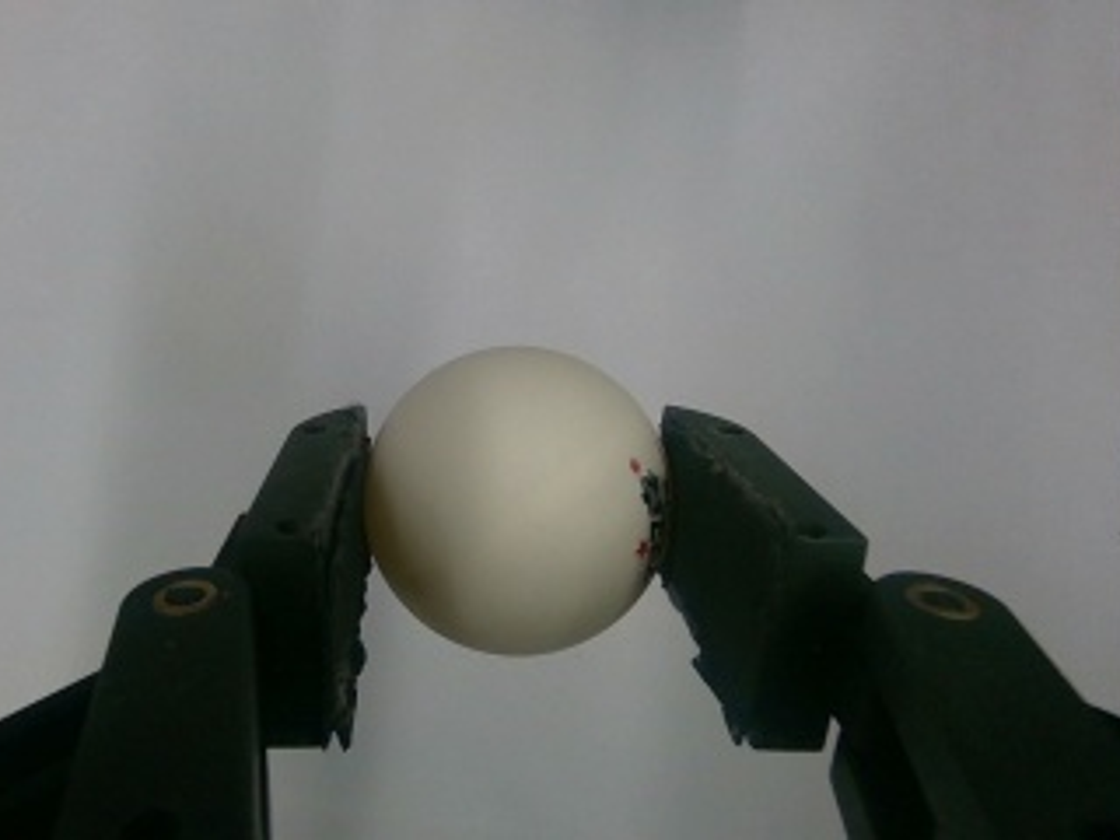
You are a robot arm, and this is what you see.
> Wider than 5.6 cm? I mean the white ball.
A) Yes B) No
B) No
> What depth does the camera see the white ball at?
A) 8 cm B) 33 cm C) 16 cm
A) 8 cm
